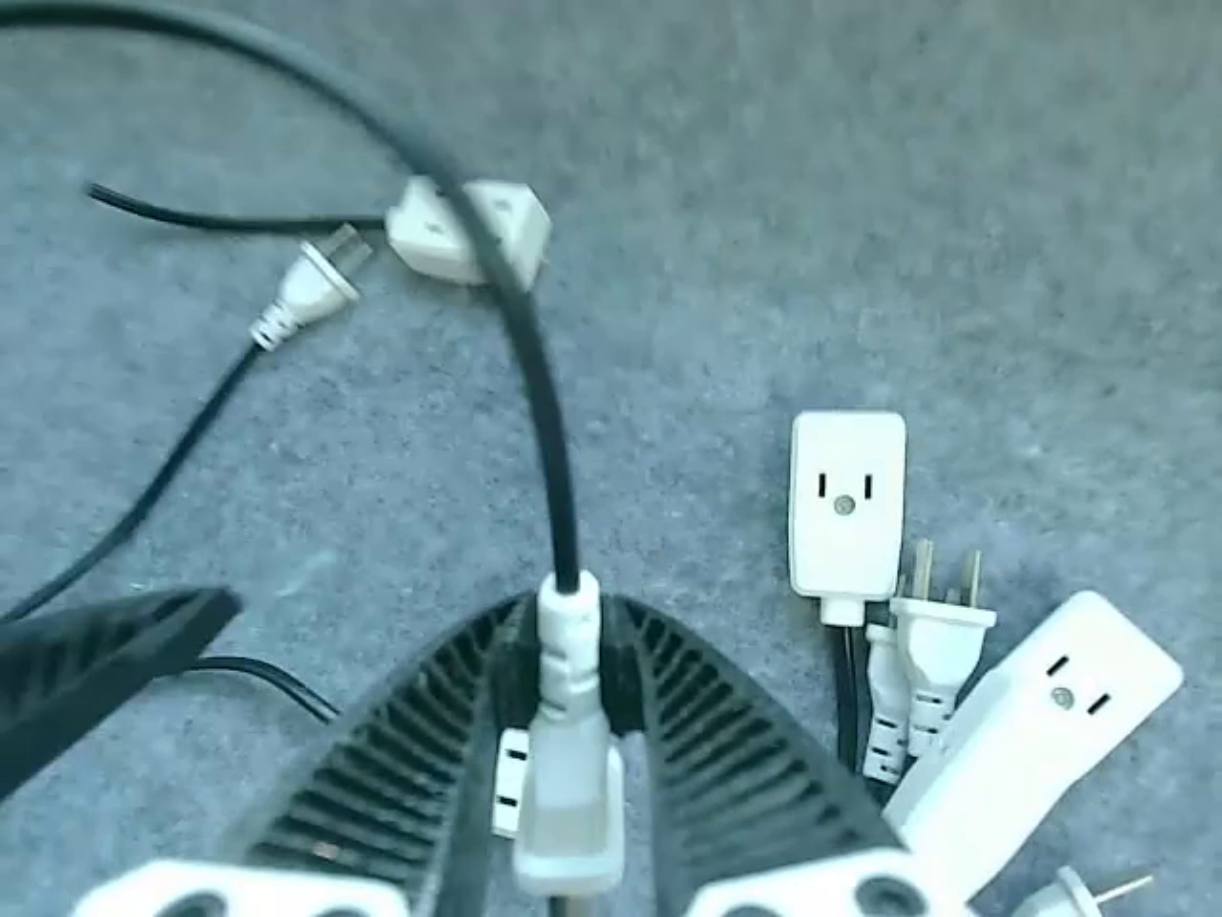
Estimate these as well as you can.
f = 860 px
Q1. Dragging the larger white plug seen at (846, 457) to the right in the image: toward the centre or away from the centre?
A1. Away from the centre.

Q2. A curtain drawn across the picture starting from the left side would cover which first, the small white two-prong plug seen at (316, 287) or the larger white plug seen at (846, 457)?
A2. The small white two-prong plug.

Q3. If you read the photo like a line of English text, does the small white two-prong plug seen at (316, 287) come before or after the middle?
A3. Before.

